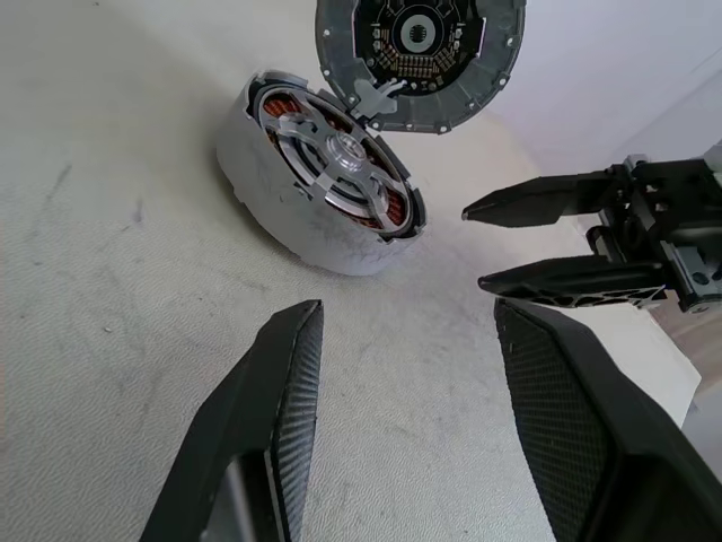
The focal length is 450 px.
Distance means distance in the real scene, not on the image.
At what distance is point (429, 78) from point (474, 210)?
2.58 inches

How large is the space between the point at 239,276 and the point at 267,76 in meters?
0.089

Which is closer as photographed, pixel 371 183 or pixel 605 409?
pixel 605 409

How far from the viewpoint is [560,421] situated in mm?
72

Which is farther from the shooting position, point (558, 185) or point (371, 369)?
point (558, 185)

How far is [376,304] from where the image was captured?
0.190 m

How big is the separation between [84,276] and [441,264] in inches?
7.07

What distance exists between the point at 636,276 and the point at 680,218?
0.029m

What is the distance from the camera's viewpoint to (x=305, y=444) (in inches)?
3.20

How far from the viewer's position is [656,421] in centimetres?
6.1

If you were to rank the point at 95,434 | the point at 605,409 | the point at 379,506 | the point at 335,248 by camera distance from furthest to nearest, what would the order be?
the point at 335,248 → the point at 379,506 → the point at 95,434 → the point at 605,409

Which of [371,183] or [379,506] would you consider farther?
[371,183]

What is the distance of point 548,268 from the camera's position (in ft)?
0.646

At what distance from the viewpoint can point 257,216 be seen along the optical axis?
16.4 cm

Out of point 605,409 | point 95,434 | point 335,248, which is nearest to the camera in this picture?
point 605,409

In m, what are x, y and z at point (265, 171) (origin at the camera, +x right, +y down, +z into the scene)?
(-0.034, -0.037, 0.157)

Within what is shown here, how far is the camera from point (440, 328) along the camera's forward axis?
0.211 m

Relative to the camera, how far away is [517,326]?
9.4 cm

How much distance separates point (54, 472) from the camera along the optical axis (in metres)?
0.086

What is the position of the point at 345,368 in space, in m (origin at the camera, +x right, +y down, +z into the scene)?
(-0.005, 0.033, 0.156)

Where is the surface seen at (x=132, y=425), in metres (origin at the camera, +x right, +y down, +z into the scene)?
(-0.052, 0.034, 0.100)

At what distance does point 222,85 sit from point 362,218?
0.325 ft

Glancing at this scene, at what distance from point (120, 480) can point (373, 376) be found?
0.297 ft
